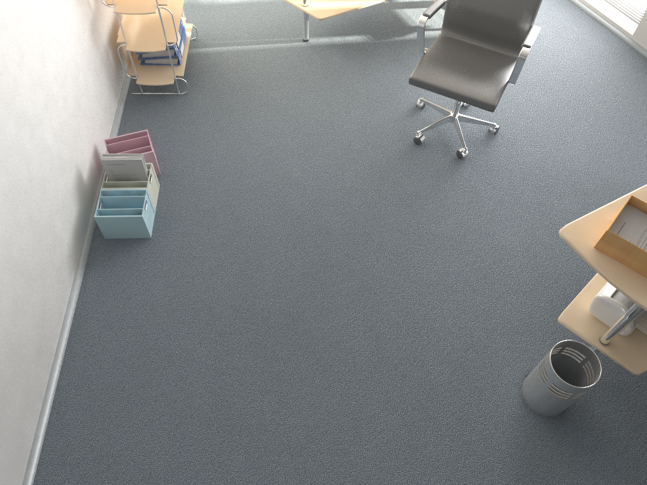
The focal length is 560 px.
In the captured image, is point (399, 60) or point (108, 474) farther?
point (399, 60)

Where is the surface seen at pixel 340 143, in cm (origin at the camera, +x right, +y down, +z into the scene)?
(11, -62, 346)

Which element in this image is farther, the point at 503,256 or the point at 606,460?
the point at 503,256

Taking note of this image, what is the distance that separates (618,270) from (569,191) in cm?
128

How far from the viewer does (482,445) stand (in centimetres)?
245

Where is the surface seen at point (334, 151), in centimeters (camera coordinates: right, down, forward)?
(7, -55, 342)

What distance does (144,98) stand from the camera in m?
3.65

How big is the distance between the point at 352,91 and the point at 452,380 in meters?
2.03

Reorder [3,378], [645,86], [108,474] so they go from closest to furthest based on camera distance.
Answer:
[3,378], [108,474], [645,86]

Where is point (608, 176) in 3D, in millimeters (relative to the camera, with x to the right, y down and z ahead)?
(1707, -396, 3360)

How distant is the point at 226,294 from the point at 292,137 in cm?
115

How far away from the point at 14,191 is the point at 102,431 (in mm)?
1088

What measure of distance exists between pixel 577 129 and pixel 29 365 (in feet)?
11.0

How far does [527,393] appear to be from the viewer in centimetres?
252

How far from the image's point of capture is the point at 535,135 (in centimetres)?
354

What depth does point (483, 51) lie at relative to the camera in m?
3.22

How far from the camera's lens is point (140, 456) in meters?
2.39

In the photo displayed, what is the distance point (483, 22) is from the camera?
3117mm

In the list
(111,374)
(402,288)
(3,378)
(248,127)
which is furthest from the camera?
(248,127)

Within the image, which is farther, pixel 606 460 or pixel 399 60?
pixel 399 60

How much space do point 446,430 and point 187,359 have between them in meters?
1.23

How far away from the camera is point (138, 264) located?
2932mm

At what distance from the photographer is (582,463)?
242 centimetres
